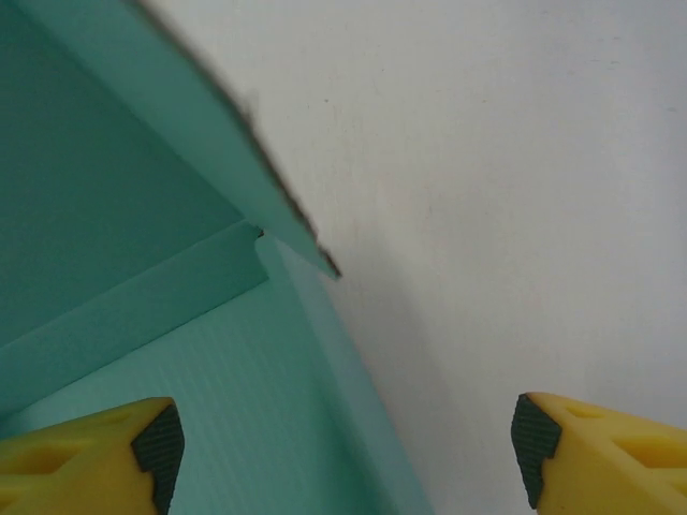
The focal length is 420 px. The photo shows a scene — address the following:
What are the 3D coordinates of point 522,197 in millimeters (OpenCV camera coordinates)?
(64, -21, 151)

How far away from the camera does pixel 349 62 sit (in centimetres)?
16.6

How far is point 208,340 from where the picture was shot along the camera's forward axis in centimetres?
15.0

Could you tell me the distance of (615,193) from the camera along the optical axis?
148 millimetres

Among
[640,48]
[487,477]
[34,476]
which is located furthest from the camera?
[640,48]

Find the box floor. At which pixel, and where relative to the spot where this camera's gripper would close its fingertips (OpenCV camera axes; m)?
(183, 365), offset (-0.059, 0.003, 0.056)

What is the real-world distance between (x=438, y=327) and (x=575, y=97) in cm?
10.1

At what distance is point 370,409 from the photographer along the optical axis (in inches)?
5.59

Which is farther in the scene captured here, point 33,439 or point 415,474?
point 415,474

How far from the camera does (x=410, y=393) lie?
0.143m

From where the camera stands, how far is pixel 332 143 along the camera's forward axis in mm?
161

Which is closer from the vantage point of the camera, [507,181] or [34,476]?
[34,476]

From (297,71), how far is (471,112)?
2.76 inches

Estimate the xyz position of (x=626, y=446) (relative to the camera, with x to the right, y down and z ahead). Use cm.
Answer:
(4.8, 3.2, 7.1)

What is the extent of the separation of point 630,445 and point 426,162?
11.0 cm

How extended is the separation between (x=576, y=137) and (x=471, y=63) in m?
0.048

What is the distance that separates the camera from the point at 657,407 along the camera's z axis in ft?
0.445

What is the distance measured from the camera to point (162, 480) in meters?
0.085
